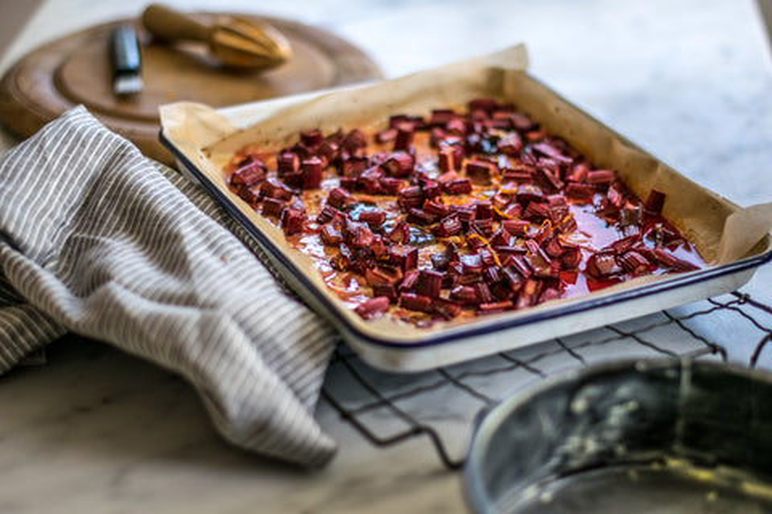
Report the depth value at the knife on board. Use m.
1.65
